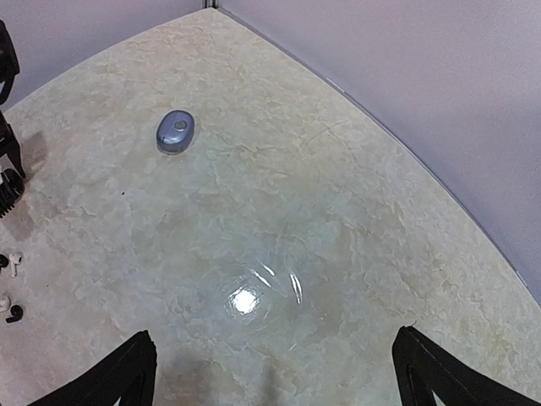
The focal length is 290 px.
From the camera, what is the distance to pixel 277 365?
279mm

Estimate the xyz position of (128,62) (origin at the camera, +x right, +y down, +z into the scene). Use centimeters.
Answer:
(-26.5, -25.7, 44.3)

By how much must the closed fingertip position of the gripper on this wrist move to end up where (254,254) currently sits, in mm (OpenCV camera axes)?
(-21, 8, 238)

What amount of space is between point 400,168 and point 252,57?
33.0cm

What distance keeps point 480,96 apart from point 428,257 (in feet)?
0.796

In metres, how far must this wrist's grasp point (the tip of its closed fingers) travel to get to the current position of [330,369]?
0.244

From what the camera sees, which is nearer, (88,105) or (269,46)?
(88,105)

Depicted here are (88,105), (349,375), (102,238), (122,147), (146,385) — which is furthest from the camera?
(88,105)

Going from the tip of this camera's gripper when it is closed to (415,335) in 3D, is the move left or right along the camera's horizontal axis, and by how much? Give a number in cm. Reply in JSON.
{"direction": "right", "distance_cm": 4.7}

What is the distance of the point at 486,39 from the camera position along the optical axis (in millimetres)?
257

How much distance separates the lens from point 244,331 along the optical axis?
29.0cm

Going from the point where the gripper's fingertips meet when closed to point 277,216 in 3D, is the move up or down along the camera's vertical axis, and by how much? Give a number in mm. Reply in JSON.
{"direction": "up", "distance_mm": 35}

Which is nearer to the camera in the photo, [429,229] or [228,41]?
[429,229]

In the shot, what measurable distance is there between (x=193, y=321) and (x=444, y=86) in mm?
455

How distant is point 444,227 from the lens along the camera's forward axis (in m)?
0.395

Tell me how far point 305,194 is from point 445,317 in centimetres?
26.6

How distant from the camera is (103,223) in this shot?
31.4 centimetres

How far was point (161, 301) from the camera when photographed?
289 mm

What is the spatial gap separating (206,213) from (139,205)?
0.087 m

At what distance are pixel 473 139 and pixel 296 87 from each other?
11.99 inches

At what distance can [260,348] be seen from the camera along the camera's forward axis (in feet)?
0.935

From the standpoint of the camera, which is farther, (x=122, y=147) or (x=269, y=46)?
(x=269, y=46)

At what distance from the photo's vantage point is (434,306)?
0.336 meters

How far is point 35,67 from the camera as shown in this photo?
0.385m

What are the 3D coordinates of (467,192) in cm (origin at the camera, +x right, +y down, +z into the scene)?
(33.4, -1.6, 41.4)

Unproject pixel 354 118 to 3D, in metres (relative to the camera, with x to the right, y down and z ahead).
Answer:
(0.139, -0.140, 0.460)

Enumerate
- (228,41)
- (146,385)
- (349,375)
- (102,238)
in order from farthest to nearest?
(228,41) > (102,238) > (349,375) > (146,385)
